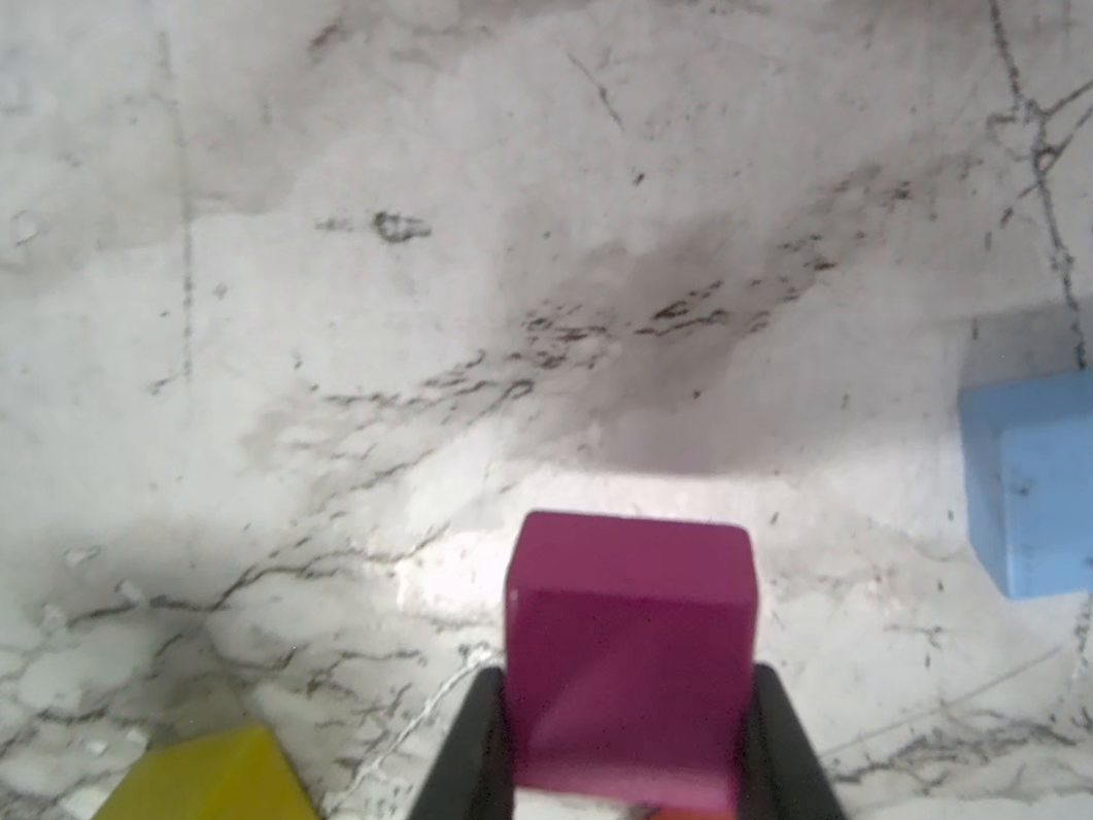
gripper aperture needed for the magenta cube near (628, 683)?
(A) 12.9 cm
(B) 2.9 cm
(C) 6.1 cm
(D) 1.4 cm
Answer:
(B) 2.9 cm
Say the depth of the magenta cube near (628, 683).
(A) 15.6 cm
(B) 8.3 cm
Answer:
(B) 8.3 cm
